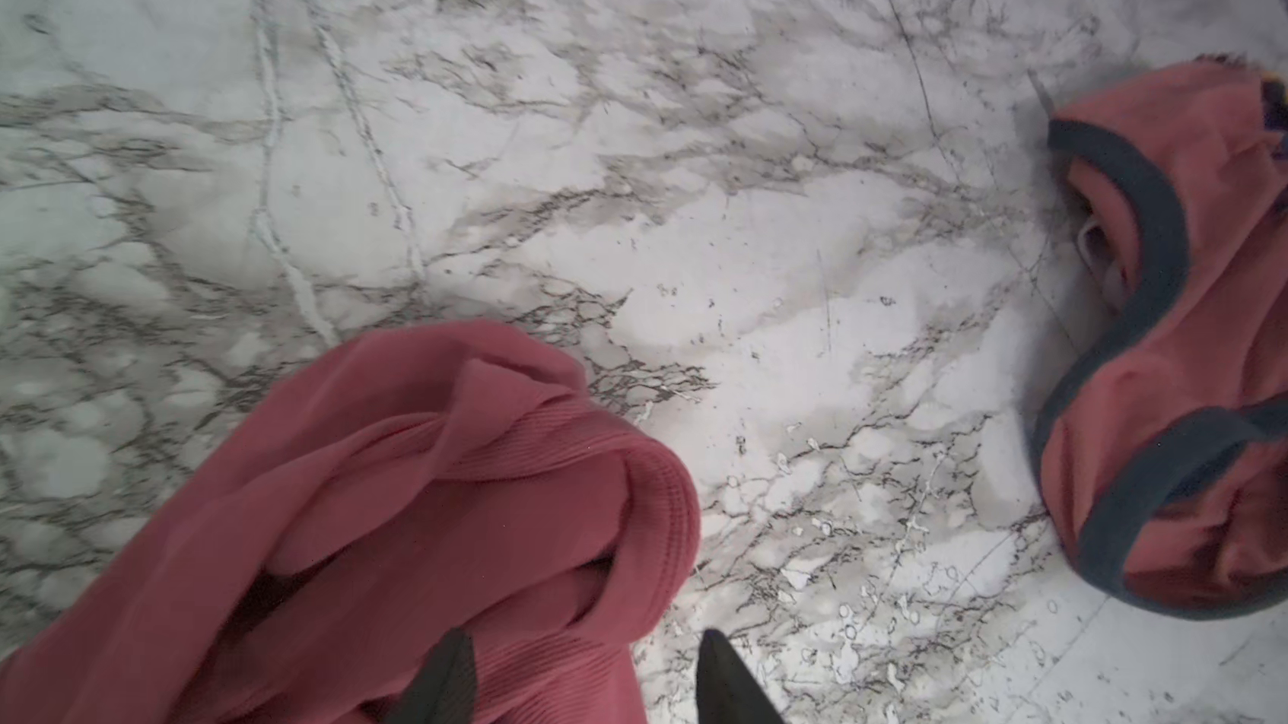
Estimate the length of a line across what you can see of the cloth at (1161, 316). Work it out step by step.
Physical span ≈ 29.2 cm
Edge pixels: (1161, 70), (1161, 611)
Apparent span = 611 - 70 = 541 px
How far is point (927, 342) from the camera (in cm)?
26.8
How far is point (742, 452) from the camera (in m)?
0.234
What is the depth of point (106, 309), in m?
0.202
